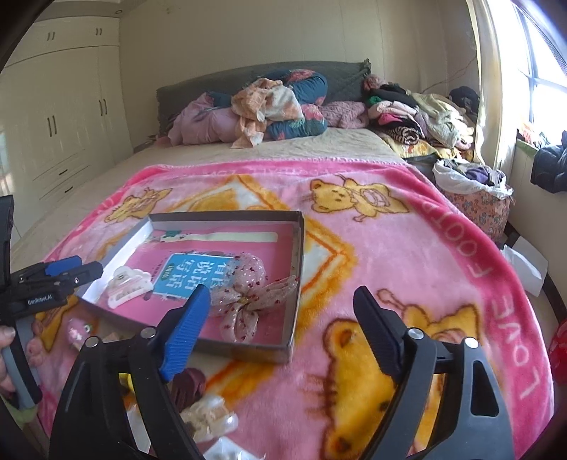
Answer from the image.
The point at (356,215): more than 40 inches from the lens or not? Return JSON.
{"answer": false}
the depth at the point at (173,144) in inches? Return JSON.
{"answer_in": 55.6}
Is the bow at pixel (248,298) further away from the camera than the point at (187,195)? Return JSON.
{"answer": false}
Along the viewing direction, how far away is the point at (187,297) in inches? Return JSON.
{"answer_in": 9.6}
How much distance lies between the bow at pixel (248,298) and the point at (433,224), point to point in inches? Return JSON.
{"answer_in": 13.4}
